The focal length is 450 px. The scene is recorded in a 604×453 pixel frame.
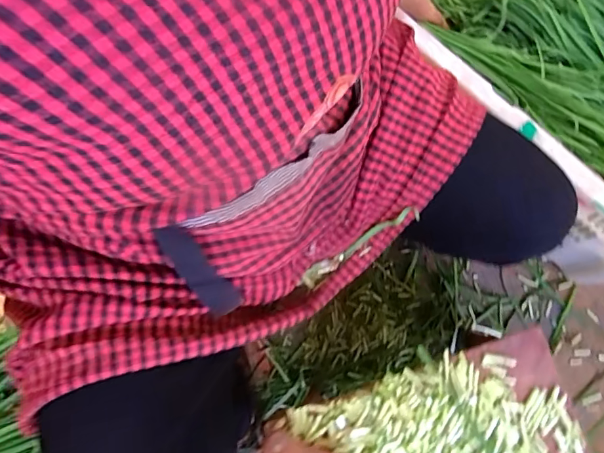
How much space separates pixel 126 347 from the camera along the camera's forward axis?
0.406 metres

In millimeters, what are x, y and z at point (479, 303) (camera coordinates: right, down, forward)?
(316, 138, 747)

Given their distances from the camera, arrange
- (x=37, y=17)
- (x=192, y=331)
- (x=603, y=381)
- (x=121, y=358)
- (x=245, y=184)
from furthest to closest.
(x=603, y=381) → (x=192, y=331) → (x=121, y=358) → (x=245, y=184) → (x=37, y=17)

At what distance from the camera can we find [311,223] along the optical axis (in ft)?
1.431

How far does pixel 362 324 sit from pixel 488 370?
0.324 meters

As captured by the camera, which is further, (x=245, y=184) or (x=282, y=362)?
(x=282, y=362)

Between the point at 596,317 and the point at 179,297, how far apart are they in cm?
68.5

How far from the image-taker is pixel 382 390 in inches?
17.99

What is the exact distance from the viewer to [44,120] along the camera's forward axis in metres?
0.214

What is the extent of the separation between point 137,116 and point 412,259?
615mm

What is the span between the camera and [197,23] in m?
0.218

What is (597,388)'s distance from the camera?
685 millimetres

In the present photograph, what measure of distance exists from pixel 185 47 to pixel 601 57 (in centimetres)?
60.1

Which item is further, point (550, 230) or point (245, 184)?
point (550, 230)

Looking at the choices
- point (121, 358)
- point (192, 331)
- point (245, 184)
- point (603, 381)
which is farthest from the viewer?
point (603, 381)

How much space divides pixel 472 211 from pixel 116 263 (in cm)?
36.8

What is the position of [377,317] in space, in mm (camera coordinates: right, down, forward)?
(135, 157, 759)

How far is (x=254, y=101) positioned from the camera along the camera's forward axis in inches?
10.58

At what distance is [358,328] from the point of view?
762 mm

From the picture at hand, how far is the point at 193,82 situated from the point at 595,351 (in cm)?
78.1

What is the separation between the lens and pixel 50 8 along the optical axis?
7.45 inches

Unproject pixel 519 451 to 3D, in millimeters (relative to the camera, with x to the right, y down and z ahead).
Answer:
(225, 232, 430)

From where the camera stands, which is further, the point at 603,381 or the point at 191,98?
the point at 603,381
